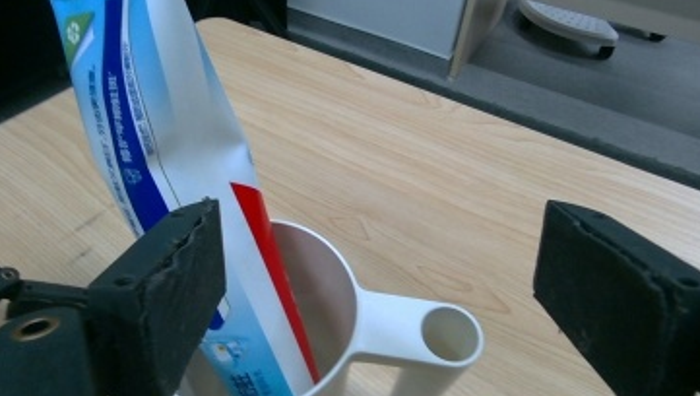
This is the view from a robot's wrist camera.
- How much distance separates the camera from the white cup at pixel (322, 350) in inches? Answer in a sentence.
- The z-distance from the camera to the white cup at pixel (322, 350) is 7.6 inches.
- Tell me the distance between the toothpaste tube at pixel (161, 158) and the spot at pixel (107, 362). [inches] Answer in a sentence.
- The toothpaste tube at pixel (161, 158) and the spot at pixel (107, 362) are 2.9 inches apart.
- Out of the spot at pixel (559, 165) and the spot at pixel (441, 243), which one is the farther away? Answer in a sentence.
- Looking at the spot at pixel (559, 165) and the spot at pixel (441, 243), the one further back is the spot at pixel (559, 165).
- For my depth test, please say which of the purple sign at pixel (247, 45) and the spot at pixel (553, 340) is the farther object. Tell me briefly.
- No purple sign in view, so I can't say.
